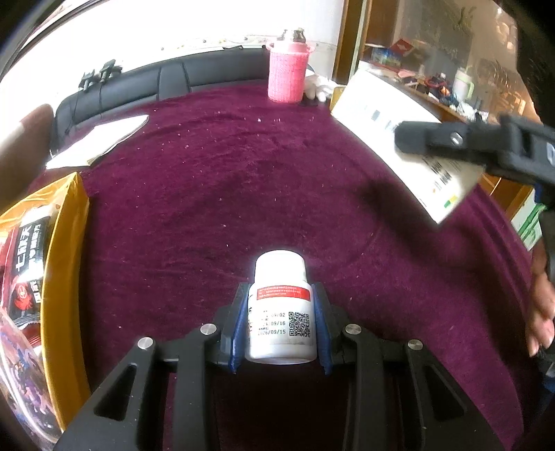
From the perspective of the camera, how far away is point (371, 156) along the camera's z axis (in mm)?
276

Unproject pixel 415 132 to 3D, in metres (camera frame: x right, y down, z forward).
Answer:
(0.070, -0.053, 0.083)

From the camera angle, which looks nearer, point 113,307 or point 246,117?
point 113,307

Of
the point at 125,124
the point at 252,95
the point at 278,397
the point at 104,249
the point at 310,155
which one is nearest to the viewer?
the point at 278,397

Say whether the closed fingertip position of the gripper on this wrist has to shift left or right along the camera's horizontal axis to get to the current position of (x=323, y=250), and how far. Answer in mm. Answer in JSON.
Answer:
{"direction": "right", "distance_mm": 34}

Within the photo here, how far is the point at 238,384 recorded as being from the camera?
97 mm

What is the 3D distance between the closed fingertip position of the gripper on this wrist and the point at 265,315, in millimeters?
48

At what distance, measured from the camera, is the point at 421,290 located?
0.143 metres

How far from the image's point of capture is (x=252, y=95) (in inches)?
16.39

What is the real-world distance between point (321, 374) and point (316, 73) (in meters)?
1.912

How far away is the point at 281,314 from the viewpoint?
8.2cm

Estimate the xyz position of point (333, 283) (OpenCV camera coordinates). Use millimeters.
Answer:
(39, 34, 144)

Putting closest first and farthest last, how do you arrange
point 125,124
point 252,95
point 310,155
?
point 310,155 < point 125,124 < point 252,95

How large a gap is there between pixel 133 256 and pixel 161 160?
14.4 cm

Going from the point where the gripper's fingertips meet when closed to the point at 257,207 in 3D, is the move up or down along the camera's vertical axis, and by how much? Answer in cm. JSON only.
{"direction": "up", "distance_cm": 5.9}

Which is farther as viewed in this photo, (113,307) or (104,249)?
(104,249)

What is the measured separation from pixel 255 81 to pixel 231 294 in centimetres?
142.1

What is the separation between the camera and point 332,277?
0.484 feet

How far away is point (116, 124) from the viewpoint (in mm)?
308

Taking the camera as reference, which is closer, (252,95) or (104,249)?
(104,249)

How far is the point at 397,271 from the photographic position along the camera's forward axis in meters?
0.154

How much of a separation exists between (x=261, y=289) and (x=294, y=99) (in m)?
0.441

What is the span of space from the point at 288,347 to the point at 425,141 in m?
0.113

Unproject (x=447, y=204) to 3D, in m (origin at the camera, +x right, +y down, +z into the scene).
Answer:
(0.092, -0.017, 0.088)

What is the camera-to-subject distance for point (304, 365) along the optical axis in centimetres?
10.7

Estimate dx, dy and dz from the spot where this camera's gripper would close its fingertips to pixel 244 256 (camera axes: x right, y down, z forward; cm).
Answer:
(-2.5, -2.0, 2.2)

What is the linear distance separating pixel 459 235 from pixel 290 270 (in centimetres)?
23.4
